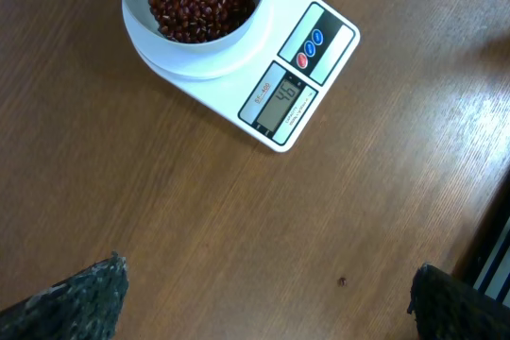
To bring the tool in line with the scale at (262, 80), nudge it left.
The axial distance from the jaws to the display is 24.1 centimeters.
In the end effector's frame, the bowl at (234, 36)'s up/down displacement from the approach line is 6.1 centimeters up.
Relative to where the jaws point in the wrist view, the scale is 1.8 centimeters up.
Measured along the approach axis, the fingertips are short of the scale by 24.2 centimeters.
